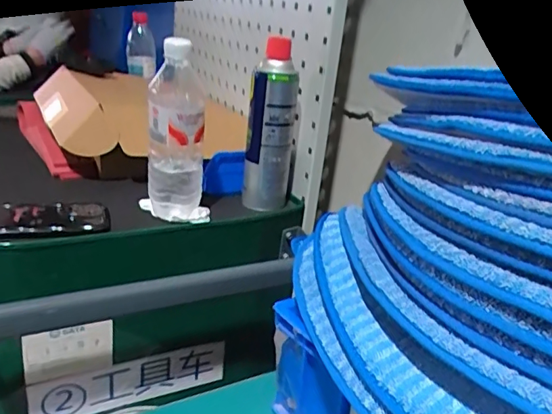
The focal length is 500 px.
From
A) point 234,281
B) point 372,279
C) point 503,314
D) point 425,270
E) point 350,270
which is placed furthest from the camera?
point 234,281

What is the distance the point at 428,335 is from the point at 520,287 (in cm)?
7.2

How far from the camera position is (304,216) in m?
0.754

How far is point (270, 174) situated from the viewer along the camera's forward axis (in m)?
0.704

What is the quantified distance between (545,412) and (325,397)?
225mm

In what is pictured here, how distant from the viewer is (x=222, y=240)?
2.251 feet

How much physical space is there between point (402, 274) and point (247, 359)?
410 millimetres

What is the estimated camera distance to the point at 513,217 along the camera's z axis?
1.075ft

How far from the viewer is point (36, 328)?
528mm

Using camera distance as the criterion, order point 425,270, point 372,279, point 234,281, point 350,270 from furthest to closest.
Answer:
1. point 234,281
2. point 350,270
3. point 372,279
4. point 425,270

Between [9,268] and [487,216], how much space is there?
0.501m

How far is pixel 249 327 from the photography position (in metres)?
0.734

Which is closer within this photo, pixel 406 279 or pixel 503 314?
pixel 503 314

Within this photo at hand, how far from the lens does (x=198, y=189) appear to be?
2.159ft

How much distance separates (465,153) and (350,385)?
19.7 centimetres

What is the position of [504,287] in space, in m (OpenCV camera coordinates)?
(0.140, 0.049, 0.309)

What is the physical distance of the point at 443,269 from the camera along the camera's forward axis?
0.352 m

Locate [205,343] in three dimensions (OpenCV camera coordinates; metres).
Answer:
(-0.102, 0.197, 0.724)

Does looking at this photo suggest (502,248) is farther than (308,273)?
No

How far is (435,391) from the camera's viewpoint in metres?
0.344

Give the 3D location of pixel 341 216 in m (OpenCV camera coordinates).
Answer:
(0.070, 0.010, 0.532)

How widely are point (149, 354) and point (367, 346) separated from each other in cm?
39.7

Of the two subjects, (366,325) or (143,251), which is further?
(143,251)
